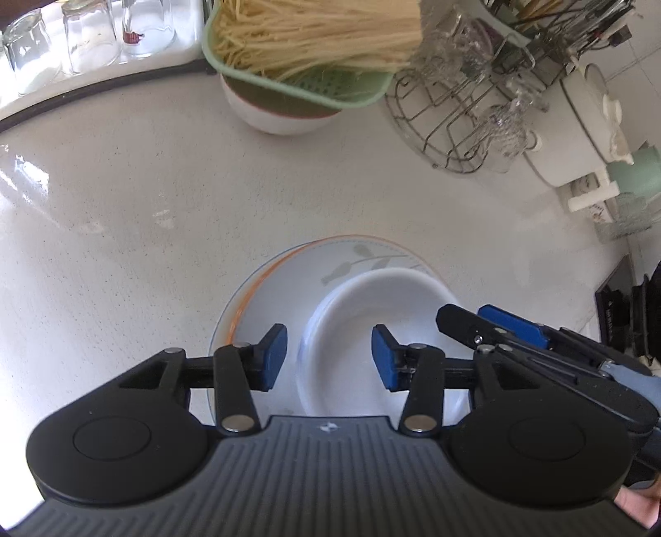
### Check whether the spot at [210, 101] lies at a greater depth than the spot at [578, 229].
Nope.

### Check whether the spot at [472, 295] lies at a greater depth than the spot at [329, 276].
Yep.

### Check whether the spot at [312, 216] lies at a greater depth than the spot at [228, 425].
Yep.

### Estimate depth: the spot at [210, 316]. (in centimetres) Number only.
21.3

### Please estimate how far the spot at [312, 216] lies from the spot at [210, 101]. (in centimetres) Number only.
15.1

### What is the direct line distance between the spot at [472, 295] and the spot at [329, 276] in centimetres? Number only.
18.3

